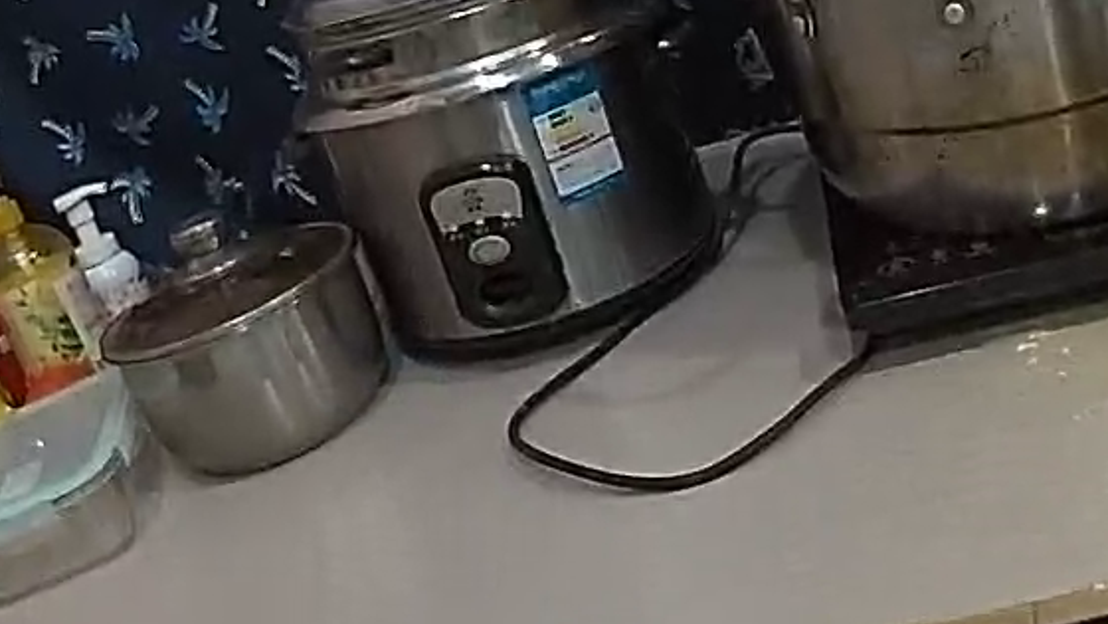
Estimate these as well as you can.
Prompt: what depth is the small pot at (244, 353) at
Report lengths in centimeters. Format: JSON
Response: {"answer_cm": 76.8}

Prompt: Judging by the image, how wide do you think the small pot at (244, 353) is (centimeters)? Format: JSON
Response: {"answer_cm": 17.4}

